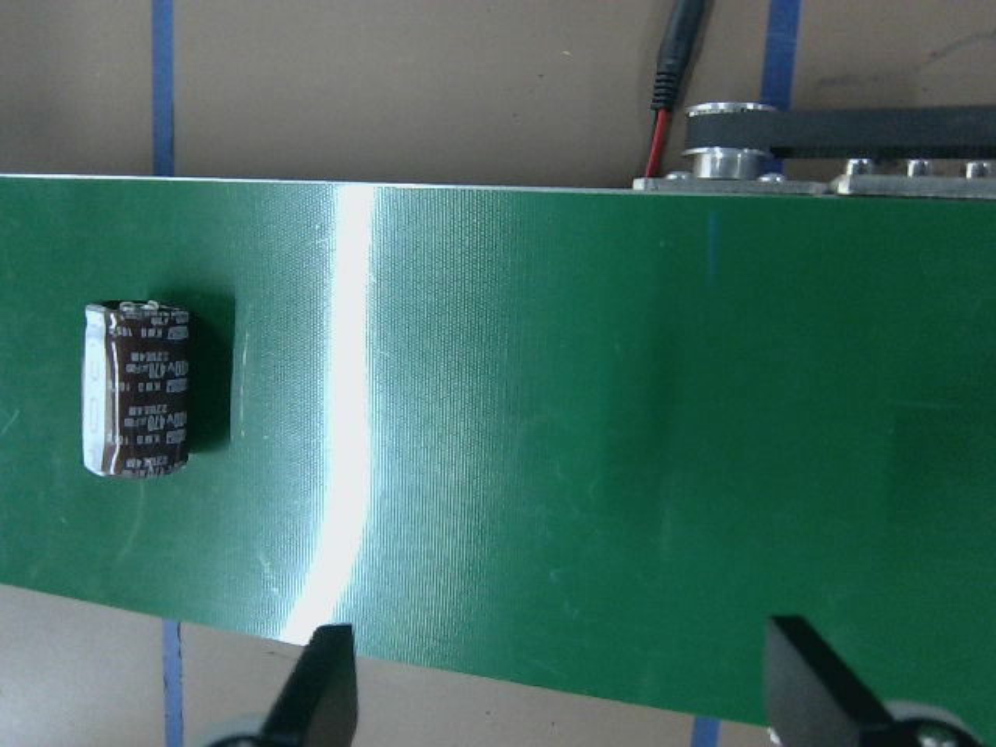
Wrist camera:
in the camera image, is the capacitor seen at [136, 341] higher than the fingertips yes
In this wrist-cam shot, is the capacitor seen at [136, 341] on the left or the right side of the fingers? left
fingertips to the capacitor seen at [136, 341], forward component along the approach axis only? 6.6 cm
